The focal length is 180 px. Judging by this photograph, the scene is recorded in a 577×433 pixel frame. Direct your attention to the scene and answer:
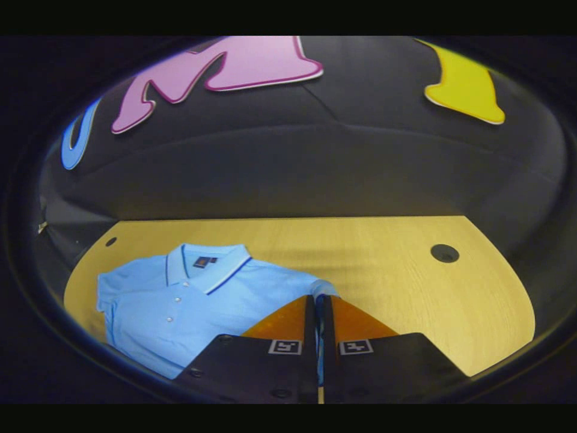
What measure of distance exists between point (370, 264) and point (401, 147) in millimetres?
225

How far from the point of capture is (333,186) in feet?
1.040

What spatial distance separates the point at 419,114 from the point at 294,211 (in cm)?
32.3

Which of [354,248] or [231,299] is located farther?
[354,248]

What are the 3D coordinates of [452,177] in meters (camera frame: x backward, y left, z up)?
(-0.239, -0.321, 0.104)

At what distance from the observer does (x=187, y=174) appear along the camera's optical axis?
31.4cm

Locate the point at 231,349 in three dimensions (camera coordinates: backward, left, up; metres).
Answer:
(-0.056, 0.030, -0.065)

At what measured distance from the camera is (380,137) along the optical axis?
0.226 m

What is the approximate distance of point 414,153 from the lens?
23.1 centimetres

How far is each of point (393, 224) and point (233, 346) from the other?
0.371 metres

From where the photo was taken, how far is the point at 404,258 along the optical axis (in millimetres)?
248

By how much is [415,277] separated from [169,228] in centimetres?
57.6

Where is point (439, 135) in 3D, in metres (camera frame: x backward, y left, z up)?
(-0.187, -0.240, 0.168)

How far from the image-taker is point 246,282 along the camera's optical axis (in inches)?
9.29

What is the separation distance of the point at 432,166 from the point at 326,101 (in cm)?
22.7

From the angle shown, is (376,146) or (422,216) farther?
(422,216)

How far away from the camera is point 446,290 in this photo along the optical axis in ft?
0.544

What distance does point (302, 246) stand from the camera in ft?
1.021

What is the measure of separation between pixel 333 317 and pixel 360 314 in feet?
0.063

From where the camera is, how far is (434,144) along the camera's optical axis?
0.669 ft

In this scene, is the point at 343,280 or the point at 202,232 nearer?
the point at 343,280
